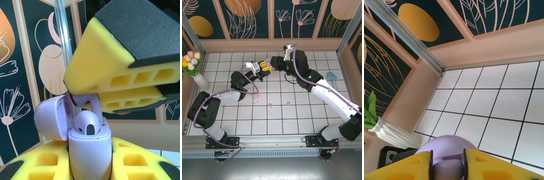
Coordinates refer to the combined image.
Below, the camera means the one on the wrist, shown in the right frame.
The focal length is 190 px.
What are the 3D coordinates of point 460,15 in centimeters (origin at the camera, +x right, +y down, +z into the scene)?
(2.0, -23.4, 58.8)

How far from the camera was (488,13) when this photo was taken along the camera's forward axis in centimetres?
54.0

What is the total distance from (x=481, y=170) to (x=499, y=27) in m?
0.556

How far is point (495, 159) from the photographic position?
78mm

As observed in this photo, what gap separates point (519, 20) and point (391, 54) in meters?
0.485

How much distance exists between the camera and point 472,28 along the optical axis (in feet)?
2.015

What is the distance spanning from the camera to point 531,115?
47.4 centimetres

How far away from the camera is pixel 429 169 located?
73 millimetres

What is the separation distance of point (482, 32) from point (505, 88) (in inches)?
7.85

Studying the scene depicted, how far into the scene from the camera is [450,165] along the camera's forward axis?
8.9 centimetres

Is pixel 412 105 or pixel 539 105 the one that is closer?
pixel 539 105

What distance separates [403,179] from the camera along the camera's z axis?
2.73 inches

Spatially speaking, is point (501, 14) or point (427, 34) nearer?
point (501, 14)

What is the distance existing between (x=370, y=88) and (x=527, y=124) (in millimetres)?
543

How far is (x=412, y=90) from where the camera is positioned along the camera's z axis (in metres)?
0.800

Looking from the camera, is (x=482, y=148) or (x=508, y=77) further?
(x=508, y=77)

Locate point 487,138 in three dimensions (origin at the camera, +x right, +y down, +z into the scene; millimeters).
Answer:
(91, 130, 507)
